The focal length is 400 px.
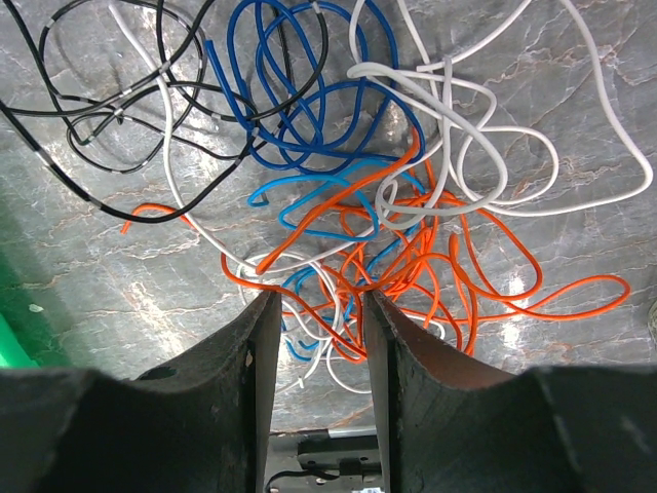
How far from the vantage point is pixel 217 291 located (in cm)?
20.4

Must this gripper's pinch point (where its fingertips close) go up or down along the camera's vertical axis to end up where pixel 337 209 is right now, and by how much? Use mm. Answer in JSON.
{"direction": "up", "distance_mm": 35}

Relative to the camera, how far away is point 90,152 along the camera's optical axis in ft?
0.51

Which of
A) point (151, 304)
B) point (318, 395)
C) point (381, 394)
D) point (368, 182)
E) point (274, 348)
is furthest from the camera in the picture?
point (318, 395)

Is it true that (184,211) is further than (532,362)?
No

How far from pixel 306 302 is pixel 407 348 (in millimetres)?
125

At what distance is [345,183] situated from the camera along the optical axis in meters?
0.16

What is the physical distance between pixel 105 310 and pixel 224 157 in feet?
0.41

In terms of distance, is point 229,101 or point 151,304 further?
point 151,304

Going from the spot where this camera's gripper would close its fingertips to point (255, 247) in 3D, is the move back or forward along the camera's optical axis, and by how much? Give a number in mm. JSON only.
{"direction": "forward", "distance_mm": 37}

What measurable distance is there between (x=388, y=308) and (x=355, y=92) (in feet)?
0.26

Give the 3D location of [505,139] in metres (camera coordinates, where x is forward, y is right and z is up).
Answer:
(0.154, 0.069, 0.042)

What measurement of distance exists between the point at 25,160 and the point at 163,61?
0.08m

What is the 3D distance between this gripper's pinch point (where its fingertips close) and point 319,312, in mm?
67

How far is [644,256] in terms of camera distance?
0.624ft

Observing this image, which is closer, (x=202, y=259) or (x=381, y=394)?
(x=381, y=394)

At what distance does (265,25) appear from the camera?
0.13 meters

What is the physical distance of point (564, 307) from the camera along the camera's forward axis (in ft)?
0.70

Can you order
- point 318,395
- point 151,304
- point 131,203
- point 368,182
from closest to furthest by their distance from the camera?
point 368,182 < point 131,203 < point 151,304 < point 318,395

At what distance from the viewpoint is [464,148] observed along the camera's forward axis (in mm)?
151

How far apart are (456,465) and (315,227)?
13.2cm

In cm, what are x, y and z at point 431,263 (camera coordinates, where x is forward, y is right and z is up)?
(19.3, 5.0, -0.8)

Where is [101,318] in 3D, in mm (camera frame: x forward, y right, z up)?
(217, -123, -39)

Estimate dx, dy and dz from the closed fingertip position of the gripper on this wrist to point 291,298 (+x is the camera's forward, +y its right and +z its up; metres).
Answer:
(0.049, -0.015, -0.007)

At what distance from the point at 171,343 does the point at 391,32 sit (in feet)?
0.64

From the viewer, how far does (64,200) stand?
171 millimetres

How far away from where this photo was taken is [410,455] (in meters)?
0.07
